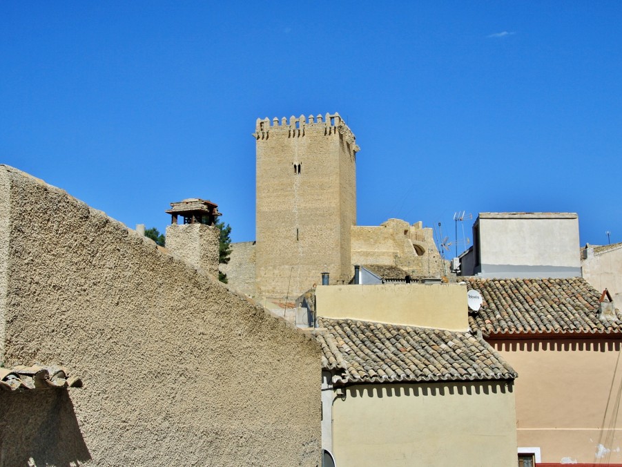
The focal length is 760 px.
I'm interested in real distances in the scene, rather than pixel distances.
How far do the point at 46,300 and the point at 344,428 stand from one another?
28.4 feet

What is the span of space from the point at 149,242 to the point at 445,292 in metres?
10.5

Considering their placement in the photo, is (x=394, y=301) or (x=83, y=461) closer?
(x=83, y=461)

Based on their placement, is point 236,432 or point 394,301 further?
point 394,301

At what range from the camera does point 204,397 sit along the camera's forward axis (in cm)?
568

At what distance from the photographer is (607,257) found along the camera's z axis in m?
22.9

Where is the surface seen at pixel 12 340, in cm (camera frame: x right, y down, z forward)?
(-149, 54, 384)

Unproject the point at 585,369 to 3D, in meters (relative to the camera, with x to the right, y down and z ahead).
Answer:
(5.52, 2.74, 15.31)

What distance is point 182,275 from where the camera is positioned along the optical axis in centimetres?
537

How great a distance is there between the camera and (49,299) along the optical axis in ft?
13.6

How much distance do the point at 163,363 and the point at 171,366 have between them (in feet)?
0.37

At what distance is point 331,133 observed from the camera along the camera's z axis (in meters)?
41.4

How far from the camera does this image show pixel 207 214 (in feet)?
30.8

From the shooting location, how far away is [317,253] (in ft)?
136

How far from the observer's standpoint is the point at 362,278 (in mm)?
19612

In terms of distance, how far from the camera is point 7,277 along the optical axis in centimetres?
383

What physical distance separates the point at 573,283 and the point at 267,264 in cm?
2621

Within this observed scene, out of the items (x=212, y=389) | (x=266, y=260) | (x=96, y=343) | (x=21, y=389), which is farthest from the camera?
(x=266, y=260)

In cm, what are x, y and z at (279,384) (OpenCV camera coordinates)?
(-28, 135, 682)

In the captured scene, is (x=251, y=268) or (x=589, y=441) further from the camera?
(x=251, y=268)

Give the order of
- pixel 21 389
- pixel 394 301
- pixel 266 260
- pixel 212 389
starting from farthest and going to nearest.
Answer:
pixel 266 260
pixel 394 301
pixel 212 389
pixel 21 389

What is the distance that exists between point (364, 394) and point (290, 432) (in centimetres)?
536

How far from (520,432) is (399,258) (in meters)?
31.5
